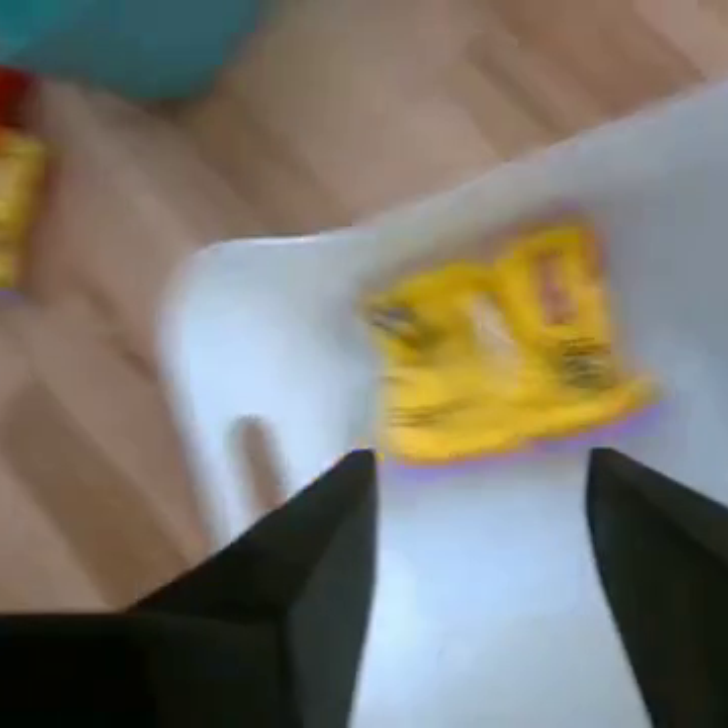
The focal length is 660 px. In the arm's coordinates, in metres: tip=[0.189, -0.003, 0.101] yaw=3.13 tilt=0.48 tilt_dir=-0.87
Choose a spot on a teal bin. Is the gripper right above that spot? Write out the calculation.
Teal bin: at (144, 49)
Going straight down, the gripper lands at: (562, 426)
Gap right in the image ≈ -0.135 m
Gap up in the image ≈ 0.122 m
Image right, in the arm's axes = (cos(yaw), sin(yaw)) = (cos(3.13), sin(3.13)) = (-1.000, 0.012)
Image up, in the arm's axes = (-sin(yaw), cos(yaw)) = (-0.012, -1.000)
Move = gap right · image right + gap up · image up = -0.135 · (-1.000, 0.012) + 0.122 · (-0.012, -1.000) = (0.134, -0.124) m
Goal = tip + move = (0.189, -0.003) + (0.134, -0.124) = (0.323, -0.127) m
Distance to move = √(0.134² + (-0.124)²) = 0.183 m
Lined up (within 0.02 m)? 0.183 ≥ 0.02, so no
